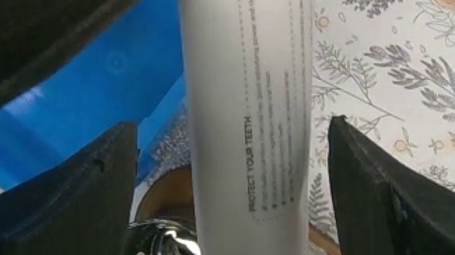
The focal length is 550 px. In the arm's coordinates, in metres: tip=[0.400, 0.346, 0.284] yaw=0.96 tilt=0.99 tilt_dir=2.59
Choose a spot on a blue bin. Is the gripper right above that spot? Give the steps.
Blue bin: at (126, 77)
Where the gripper would land: (232, 134)
Offset right in the picture ≈ -0.108 m
Offset up in the picture ≈ 0.039 m
Picture right, in the arm's axes = (cos(yaw), sin(yaw)) = (cos(0.96), sin(0.96)) = (0.574, 0.819)
Picture up, in the arm's axes = (-sin(yaw), cos(yaw)) = (-0.819, 0.574)
Move = offset right * picture right + offset up * picture up = -0.108 * (0.574, 0.819) + 0.039 * (-0.819, 0.574) = (-0.094, -0.066) m
New position = tip + move = (0.400, 0.346) + (-0.094, -0.066) = (0.306, 0.280) m
Distance to move = sqrt((-0.094)^2 + (-0.066)^2) = 0.115 m
Lined up (within 0.02 m)? 0.115 >= 0.02, so no
